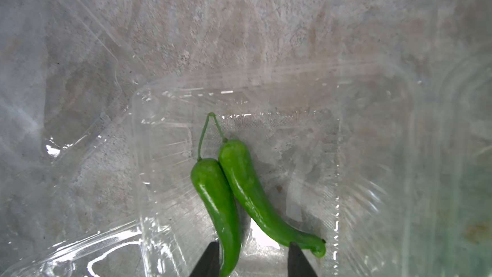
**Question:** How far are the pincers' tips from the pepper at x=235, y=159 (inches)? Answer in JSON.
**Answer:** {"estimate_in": 2.2}

